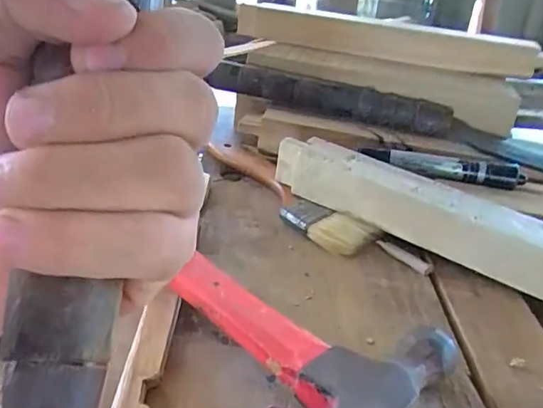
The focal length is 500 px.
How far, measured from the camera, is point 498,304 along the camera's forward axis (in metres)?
0.321

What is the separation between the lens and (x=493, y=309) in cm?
31.7

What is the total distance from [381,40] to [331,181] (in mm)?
226

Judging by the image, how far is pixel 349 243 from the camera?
0.356 metres

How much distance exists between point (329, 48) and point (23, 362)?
0.500 m

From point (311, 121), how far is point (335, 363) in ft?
0.892

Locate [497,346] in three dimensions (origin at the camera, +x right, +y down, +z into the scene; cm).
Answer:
(13.2, 8.3, 29.0)

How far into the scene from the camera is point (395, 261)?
0.354 meters

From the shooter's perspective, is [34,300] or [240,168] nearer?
[34,300]

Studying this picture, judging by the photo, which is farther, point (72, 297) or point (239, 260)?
point (239, 260)

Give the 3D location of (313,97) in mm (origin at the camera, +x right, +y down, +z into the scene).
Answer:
(42, -106, 497)

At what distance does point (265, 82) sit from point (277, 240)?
19.0cm

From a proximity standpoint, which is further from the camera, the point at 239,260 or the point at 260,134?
the point at 260,134

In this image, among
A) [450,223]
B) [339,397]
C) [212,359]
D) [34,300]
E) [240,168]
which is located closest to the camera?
[34,300]

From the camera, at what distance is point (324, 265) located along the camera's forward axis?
341 mm

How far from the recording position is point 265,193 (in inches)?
16.32

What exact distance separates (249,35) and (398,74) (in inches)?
8.13

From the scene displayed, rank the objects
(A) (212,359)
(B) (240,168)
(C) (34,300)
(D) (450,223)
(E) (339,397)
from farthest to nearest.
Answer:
(B) (240,168)
(D) (450,223)
(A) (212,359)
(E) (339,397)
(C) (34,300)

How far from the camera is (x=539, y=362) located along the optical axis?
28.1 cm

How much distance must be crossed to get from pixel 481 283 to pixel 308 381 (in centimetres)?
16.7

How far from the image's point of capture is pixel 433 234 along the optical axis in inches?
13.51

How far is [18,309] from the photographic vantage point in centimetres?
11.4

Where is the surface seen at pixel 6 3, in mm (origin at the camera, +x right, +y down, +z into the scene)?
(-64, -48, 119)
